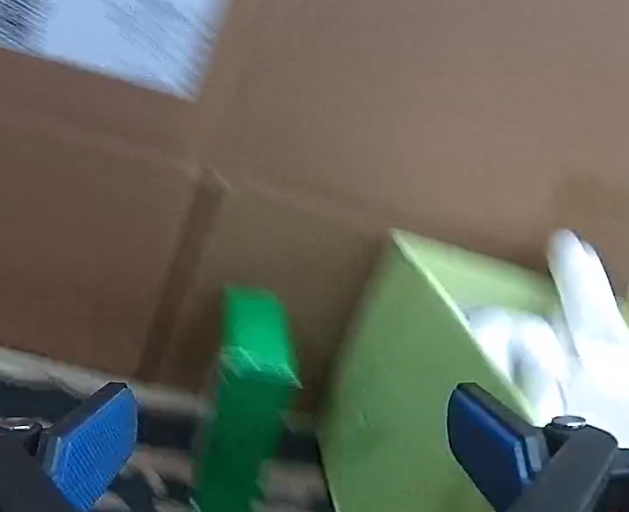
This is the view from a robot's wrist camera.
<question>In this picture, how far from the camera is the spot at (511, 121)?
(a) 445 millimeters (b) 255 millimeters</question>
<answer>(b)</answer>
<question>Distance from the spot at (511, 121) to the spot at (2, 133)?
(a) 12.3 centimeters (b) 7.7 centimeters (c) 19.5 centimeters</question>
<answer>(c)</answer>
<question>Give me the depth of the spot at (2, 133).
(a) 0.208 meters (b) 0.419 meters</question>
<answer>(a)</answer>
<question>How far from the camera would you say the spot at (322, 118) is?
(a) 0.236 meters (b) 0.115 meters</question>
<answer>(a)</answer>
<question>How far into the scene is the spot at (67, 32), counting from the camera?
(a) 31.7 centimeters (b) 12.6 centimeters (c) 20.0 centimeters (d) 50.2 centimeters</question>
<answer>(c)</answer>
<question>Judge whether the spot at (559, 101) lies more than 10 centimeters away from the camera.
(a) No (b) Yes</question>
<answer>(b)</answer>
